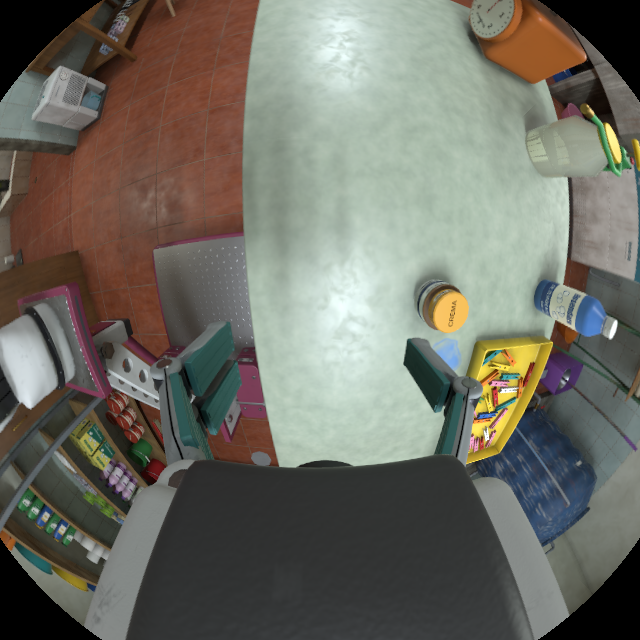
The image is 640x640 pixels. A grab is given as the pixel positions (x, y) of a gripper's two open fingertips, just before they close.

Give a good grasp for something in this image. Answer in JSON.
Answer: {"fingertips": [[424, 329], [455, 280]]}

